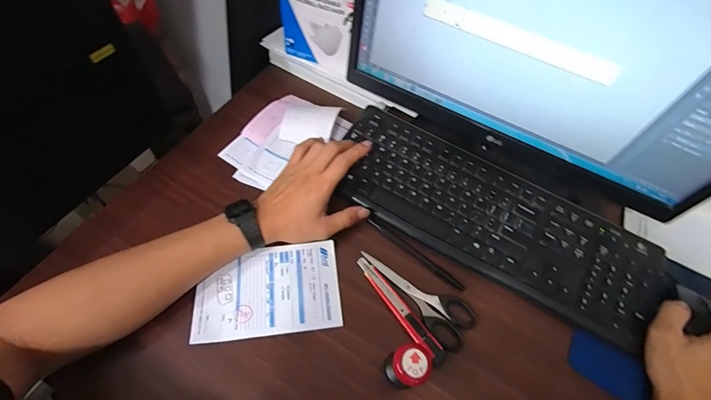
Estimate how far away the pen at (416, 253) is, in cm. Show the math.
Edges: (369, 217), (463, 290)
Actual size across the view ≈ 15.4 cm
Size in the image = √((463 - 369)² + (290 - 217)²) = 119 px
Focal length ≈ 340 px
Depth = focal length · actual size / size in the image = 340 · 15.4 / 119 = 44.0 cm
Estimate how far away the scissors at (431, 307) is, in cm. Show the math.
Edges: (365, 252), (455, 352)
Actual size across the view ≈ 16.3 cm
Size in the image = √((455 - 365)² + (352 - 252)²) = 135 px
Depth = focal length · actual size / size in the image = 340 · 16.3 / 135 = 41.1 cm
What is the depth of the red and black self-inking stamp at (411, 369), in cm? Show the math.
Edges: (383, 367), (432, 367)
Actual size across the view ≈ 4.8 cm
Size in the image = 432 - 383 = 49 px
Depth = focal length · actual size / size in the image = 340 · 4.8 / 49 = 33.3 cm
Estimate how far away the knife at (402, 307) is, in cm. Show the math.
Edges: (358, 259), (442, 363)
Actual size across the view ≈ 15.6 cm
Size in the image = √((442 - 358)² + (363 - 259)²) = 134 px
Depth = focal length · actual size / size in the image = 340 · 15.6 / 134 = 39.6 cm
